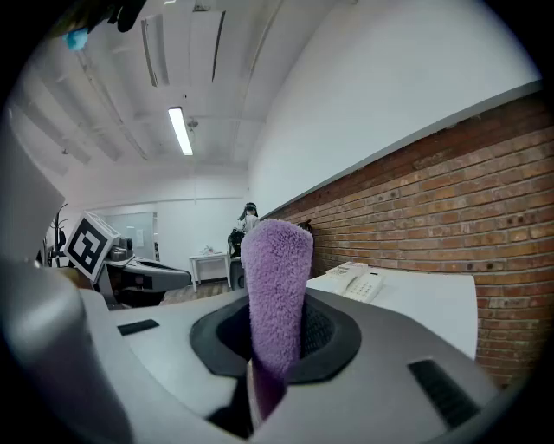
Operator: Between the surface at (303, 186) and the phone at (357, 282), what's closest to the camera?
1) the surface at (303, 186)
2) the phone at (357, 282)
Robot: 2) the phone at (357, 282)
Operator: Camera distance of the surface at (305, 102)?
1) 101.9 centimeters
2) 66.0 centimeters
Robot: 1) 101.9 centimeters
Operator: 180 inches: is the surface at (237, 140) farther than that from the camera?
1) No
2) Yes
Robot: 1) No
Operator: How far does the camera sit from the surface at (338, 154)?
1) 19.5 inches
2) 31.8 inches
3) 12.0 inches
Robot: 2) 31.8 inches
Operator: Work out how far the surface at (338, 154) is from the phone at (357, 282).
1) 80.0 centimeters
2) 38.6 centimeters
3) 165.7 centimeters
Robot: 1) 80.0 centimeters
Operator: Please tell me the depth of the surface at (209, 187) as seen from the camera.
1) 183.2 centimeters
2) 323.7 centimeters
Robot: 2) 323.7 centimeters
